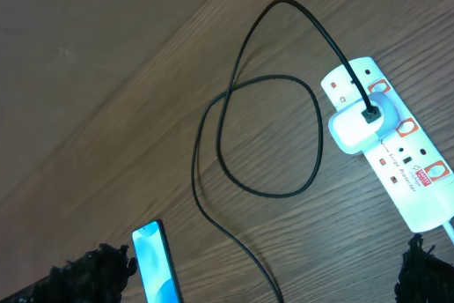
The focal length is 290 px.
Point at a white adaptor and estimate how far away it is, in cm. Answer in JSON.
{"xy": [429, 195], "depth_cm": 28.9}
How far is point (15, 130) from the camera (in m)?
0.580
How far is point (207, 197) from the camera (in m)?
0.455
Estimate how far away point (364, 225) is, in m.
0.341
